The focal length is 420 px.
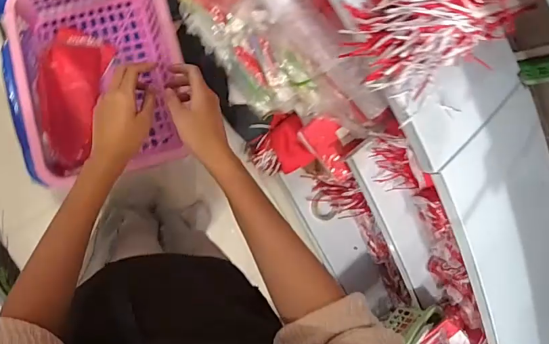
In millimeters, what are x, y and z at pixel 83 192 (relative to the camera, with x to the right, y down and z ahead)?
(-212, 27, 433)

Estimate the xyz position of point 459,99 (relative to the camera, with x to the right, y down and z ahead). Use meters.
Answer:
(0.356, -0.123, 0.729)

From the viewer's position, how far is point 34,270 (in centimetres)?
38.5

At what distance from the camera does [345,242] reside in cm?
146.8

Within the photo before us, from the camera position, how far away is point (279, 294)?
47.1cm

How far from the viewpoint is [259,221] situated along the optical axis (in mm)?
471

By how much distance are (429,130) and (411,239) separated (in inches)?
19.94

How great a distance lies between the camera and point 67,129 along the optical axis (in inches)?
28.03

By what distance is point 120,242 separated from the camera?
837mm

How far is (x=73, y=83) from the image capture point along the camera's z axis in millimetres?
761

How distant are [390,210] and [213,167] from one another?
72.2 cm

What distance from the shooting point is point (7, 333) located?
0.315 metres

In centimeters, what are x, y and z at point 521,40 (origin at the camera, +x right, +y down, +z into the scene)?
(73.0, -33.5, 100.4)

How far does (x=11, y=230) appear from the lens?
3.848 ft

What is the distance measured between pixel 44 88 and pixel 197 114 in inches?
16.98
